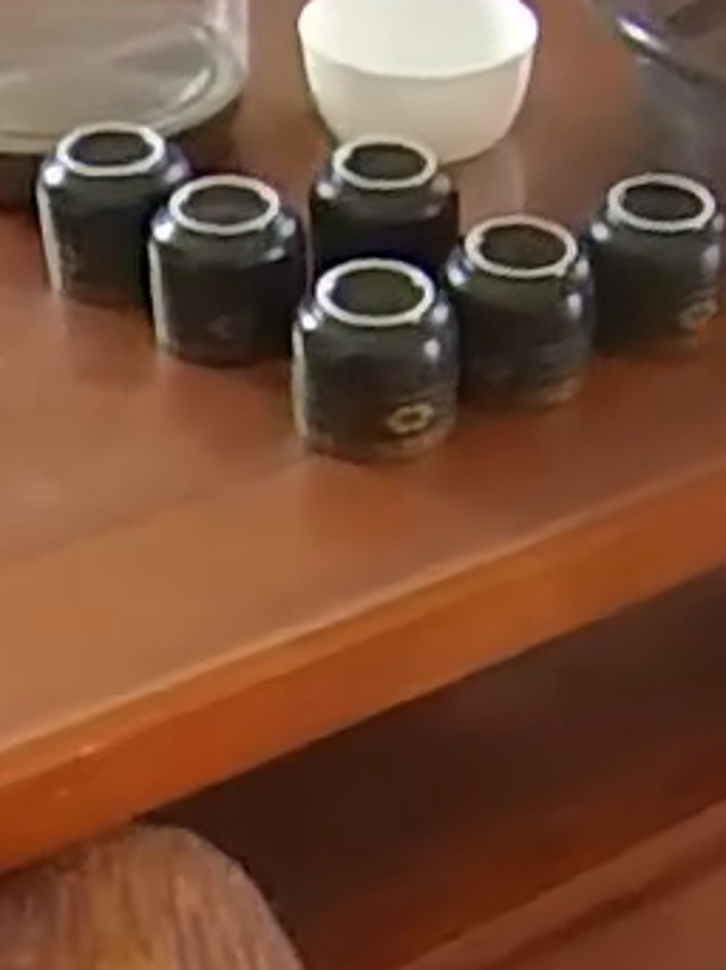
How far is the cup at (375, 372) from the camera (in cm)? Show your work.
Opposite edges: (373, 258), (373, 462)
True span ≈ 6.5 cm
Span in pixels = 462 − 258 = 204 px
Focal length ≈ 1700 px
Depth = focal length × true span ÷ span in pixels = 1700 × 6.5 ÷ 204 = 54.2 cm
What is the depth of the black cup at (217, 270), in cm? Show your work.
Opposite edges: (226, 173), (226, 366)
True span ≈ 6.6 cm
Span in pixels = 366 − 173 = 193 px
Depth = focal length × true span ÷ span in pixels = 1700 × 6.6 ÷ 193 = 58.1 cm
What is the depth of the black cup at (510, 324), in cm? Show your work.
Opposite edges: (519, 214), (519, 410)
True span ≈ 6.6 cm
Span in pixels = 410 − 214 = 196 px
Depth = focal length × true span ÷ span in pixels = 1700 × 6.6 ÷ 196 = 57.2 cm
